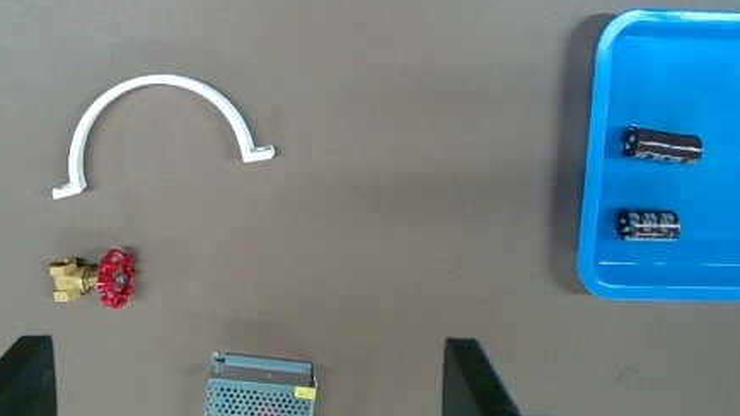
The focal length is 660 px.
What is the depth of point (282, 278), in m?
0.624
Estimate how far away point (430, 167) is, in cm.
61.4
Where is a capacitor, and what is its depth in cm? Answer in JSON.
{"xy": [647, 144], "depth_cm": 58.7}
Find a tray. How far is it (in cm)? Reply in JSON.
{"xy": [734, 79], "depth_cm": 61.1}
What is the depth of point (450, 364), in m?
0.141
